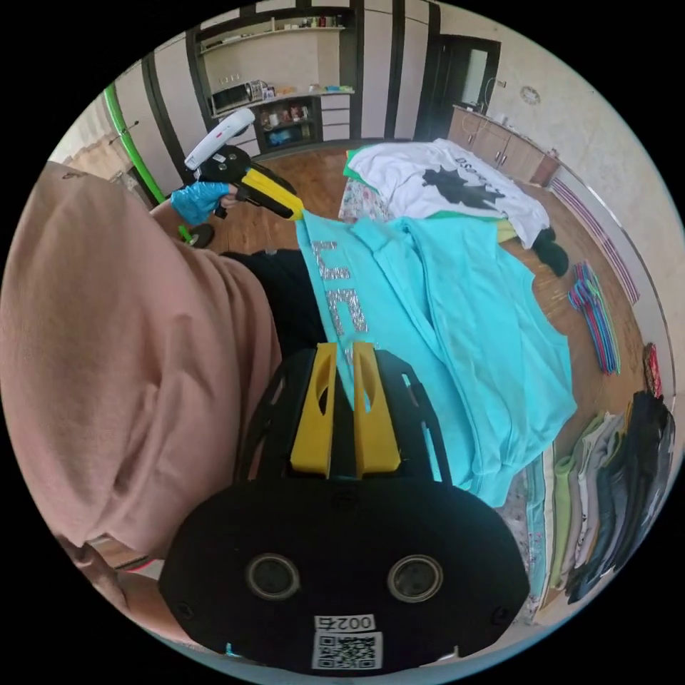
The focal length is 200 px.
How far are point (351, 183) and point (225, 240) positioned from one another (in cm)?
116.8

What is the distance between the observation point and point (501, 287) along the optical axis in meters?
0.394

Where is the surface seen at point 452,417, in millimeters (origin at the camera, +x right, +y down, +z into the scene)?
(153, 102, 248)

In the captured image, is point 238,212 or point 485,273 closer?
point 485,273

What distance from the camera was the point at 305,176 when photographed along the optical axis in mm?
1718

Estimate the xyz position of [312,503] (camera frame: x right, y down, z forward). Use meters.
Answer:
(-0.009, 0.042, 0.043)

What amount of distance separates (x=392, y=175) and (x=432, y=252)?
431 mm

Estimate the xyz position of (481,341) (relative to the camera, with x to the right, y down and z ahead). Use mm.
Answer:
(275, -8, 343)

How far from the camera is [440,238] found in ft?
1.318

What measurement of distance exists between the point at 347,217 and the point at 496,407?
1.139 m

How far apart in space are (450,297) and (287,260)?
1.034 feet

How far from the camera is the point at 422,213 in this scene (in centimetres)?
46.0

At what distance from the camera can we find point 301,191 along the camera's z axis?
5.189 feet

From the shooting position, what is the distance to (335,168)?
5.857ft

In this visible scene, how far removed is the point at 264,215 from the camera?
144.4 cm

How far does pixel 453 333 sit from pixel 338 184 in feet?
6.775

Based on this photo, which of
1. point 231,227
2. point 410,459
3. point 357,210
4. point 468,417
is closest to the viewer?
point 410,459

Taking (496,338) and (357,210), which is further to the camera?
(357,210)

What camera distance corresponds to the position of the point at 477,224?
0.423 m

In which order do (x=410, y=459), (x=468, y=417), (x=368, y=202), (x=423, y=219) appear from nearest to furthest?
(x=410, y=459)
(x=468, y=417)
(x=423, y=219)
(x=368, y=202)

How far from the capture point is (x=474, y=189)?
0.501 meters

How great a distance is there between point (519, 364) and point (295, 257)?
509 mm

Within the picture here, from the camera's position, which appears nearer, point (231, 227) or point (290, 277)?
point (290, 277)
